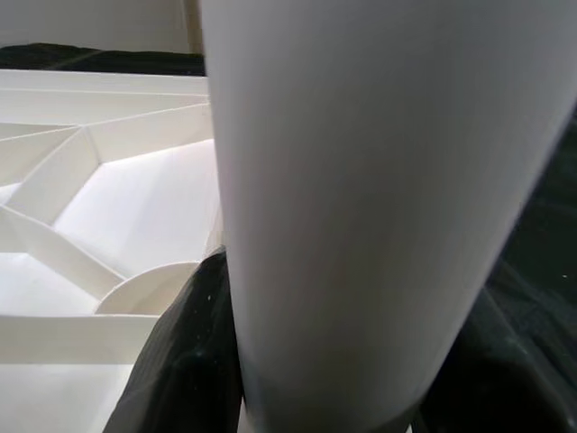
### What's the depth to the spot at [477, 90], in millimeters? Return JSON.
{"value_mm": 42}

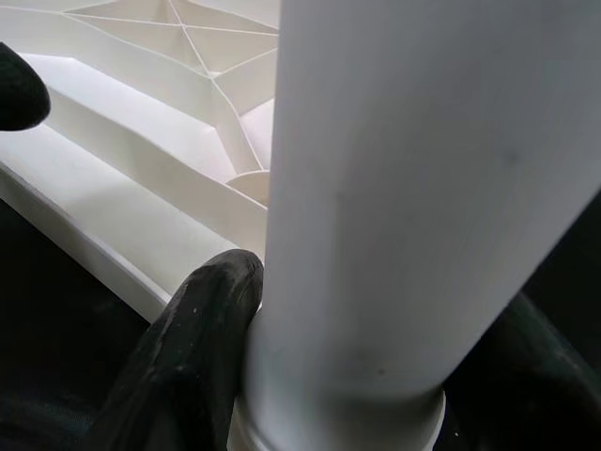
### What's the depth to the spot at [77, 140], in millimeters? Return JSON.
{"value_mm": 209}

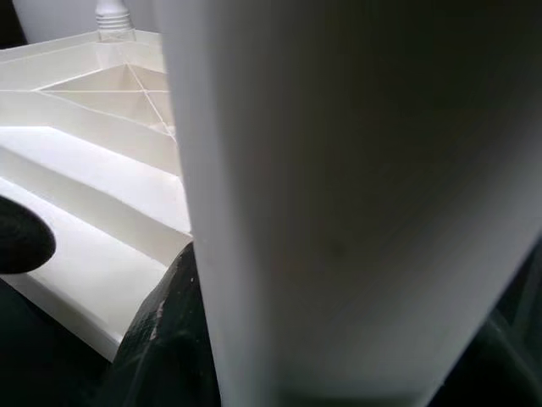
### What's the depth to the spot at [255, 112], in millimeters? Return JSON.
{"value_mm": 42}

